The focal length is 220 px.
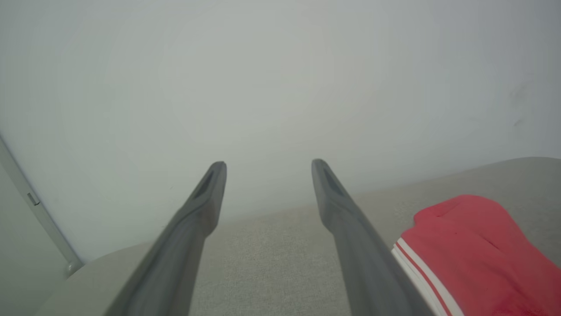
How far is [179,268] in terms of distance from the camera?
0.207ft

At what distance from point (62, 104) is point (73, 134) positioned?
74mm

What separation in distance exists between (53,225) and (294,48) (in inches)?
31.27

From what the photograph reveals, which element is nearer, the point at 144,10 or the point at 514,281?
the point at 514,281

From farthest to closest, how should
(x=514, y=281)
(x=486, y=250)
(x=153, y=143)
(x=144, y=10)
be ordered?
(x=153, y=143) > (x=144, y=10) > (x=486, y=250) > (x=514, y=281)

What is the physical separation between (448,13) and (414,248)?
1.981 ft

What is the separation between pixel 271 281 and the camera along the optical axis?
303 mm

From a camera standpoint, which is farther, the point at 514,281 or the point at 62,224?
the point at 62,224

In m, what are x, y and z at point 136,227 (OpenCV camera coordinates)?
(-0.405, 0.195, 0.604)

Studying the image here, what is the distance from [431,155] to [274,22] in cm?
57.8

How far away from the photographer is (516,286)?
175mm

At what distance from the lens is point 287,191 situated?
2.029ft

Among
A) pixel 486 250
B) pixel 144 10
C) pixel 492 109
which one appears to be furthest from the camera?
pixel 492 109

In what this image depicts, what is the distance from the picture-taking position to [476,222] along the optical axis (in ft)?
0.85

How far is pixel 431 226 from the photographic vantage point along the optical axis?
0.27 m

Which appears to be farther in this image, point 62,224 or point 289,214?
point 62,224

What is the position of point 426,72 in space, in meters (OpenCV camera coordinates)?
(0.388, -0.226, 0.558)

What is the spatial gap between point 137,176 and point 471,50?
3.124 feet

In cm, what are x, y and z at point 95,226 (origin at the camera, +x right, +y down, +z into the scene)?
(-51.7, 19.3, 59.0)

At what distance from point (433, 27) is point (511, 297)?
0.60m

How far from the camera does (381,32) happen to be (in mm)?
515

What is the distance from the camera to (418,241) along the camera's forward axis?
0.26 m

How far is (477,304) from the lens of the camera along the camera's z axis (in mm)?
184
